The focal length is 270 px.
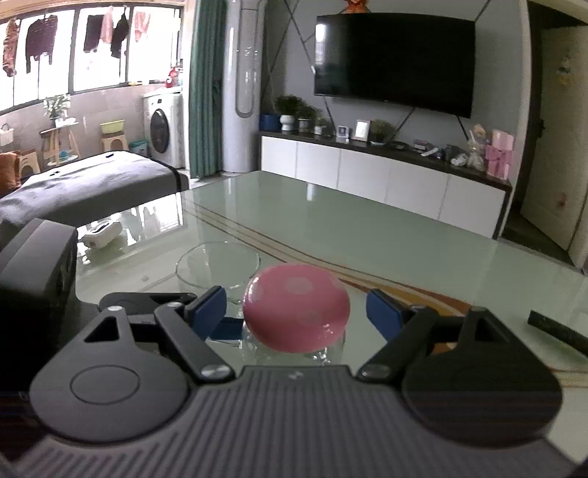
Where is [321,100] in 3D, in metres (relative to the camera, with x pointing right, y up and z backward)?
(0.202, 1.060, -2.048)

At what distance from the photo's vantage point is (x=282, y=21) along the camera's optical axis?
1926mm

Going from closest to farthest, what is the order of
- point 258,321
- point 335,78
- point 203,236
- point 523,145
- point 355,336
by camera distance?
point 258,321 → point 355,336 → point 203,236 → point 523,145 → point 335,78

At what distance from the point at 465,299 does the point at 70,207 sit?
1090 mm

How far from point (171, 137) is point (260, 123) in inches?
35.47

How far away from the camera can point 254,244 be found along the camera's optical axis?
1.402 ft

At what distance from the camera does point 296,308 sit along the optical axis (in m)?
0.122

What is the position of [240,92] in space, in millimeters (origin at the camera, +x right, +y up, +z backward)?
(-474, 1162, -2060)

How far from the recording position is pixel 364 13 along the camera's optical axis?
1453mm

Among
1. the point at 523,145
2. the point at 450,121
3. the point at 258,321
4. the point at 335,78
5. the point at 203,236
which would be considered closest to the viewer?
the point at 258,321

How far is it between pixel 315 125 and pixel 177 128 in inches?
52.60

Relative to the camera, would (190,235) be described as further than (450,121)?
No

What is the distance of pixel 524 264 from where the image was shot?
1.301 feet

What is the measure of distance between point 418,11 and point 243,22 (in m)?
1.396

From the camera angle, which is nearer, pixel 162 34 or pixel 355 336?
pixel 355 336

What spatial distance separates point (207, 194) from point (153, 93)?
2708 millimetres

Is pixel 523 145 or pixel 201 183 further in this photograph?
pixel 201 183

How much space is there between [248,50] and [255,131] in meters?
0.732

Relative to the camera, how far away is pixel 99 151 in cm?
242.0

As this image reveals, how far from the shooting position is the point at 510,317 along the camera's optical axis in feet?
0.915

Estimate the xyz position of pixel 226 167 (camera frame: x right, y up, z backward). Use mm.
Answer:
(-636, 574, -2387)

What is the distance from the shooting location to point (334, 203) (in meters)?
0.593

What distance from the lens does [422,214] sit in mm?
1552
